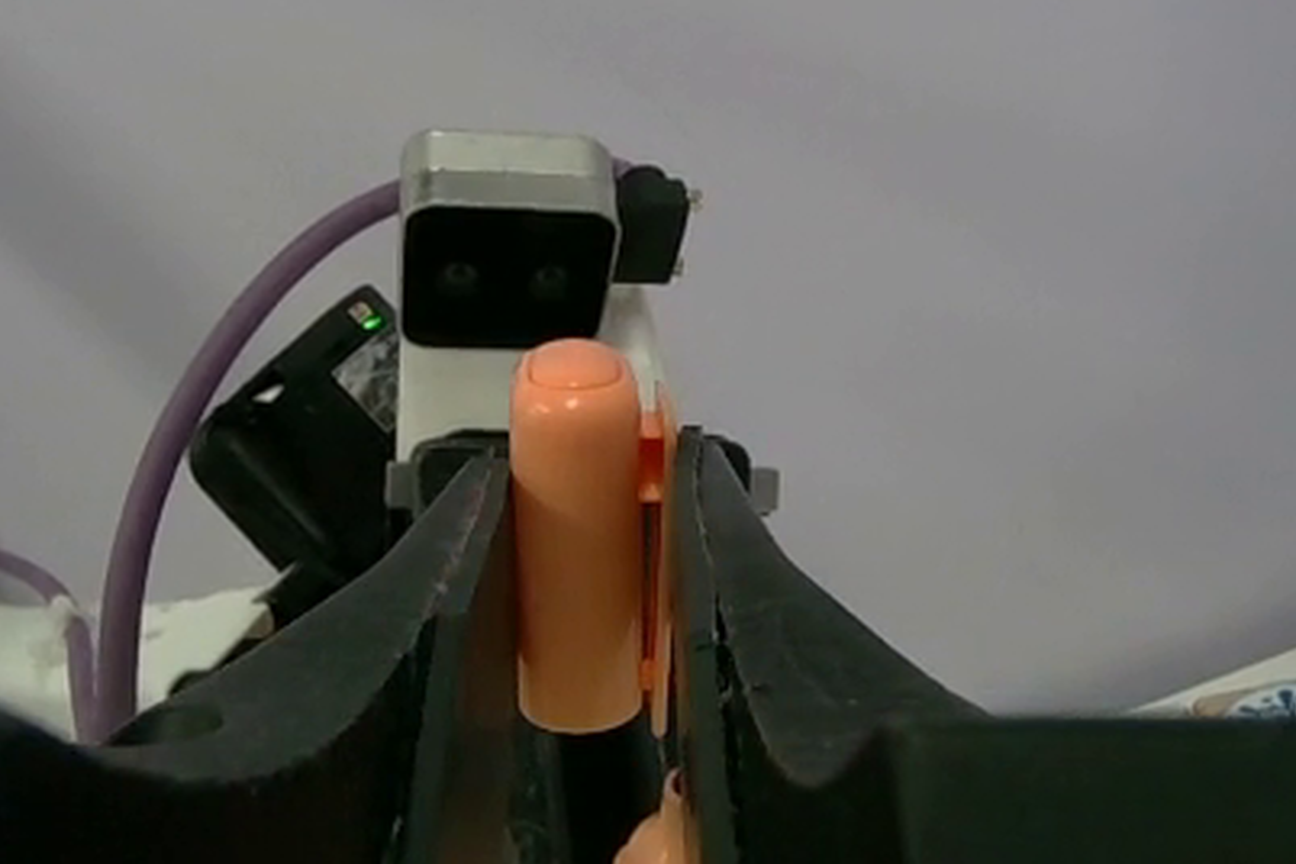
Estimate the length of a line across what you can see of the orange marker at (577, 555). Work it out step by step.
Real size ≈ 4.3 cm
Edges: (573, 340), (582, 730)
Apparent size = √((582 − 573)² + (730 − 340)²) = 390 px
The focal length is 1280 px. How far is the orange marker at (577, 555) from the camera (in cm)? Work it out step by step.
Distance = focal length × real size ÷ apparent size = 1280 × 4.3 ÷ 390 = 14.1 cm
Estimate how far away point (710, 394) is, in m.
0.677
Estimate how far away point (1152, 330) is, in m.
0.664
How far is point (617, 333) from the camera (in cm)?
27.2
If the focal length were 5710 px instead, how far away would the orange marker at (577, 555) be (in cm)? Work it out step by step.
Distance = focal length × real size ÷ apparent size = 5710 × 4.3 ÷ 390 = 63.0 cm
